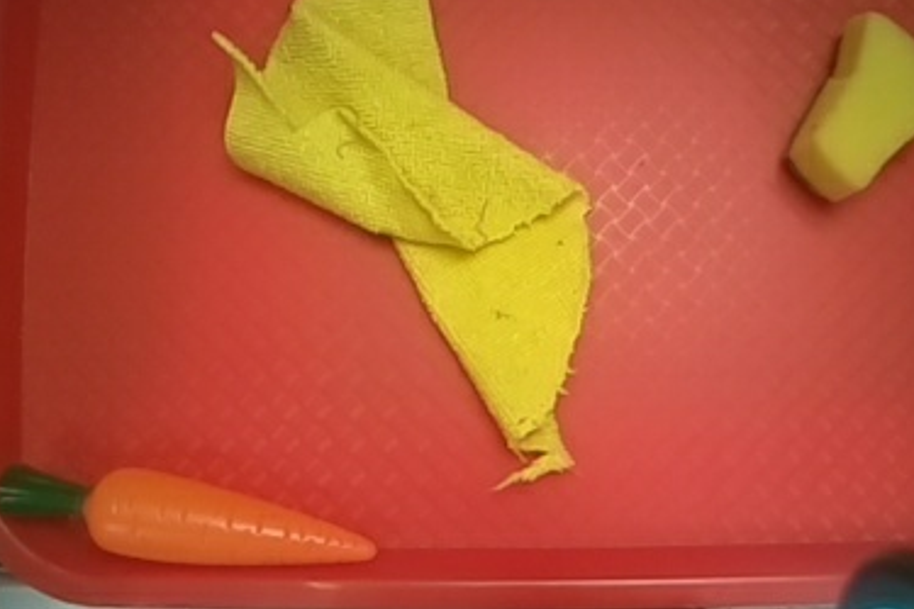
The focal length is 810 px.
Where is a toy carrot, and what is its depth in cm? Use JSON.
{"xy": [198, 517], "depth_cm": 26.4}
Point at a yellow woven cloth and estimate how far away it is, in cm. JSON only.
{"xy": [415, 169], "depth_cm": 28.0}
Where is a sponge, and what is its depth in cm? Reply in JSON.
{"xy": [871, 108], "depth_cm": 27.9}
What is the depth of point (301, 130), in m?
0.284
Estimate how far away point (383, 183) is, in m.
0.284
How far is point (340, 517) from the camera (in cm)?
28.5
